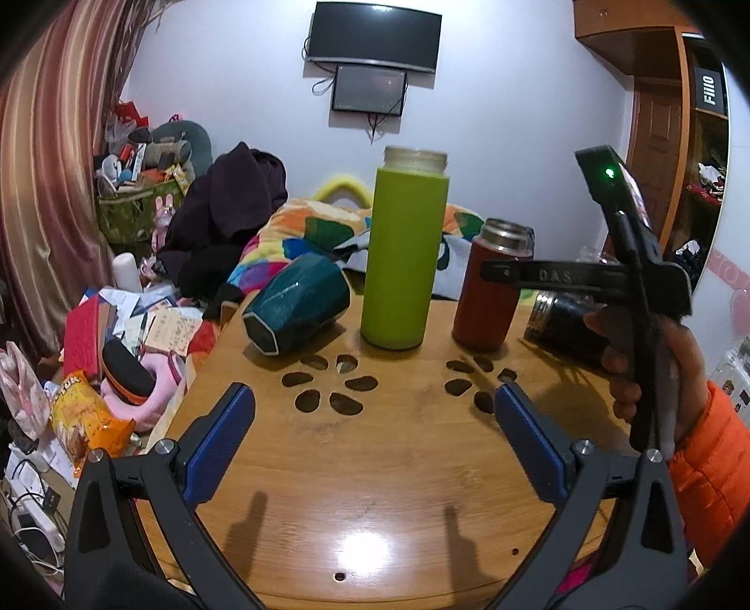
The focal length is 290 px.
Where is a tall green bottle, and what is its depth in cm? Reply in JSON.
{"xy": [412, 180], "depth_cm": 20.1}
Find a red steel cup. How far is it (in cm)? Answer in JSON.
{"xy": [485, 310], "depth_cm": 26.0}
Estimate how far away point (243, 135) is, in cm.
140.7
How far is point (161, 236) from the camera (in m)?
0.82
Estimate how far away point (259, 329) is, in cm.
22.0
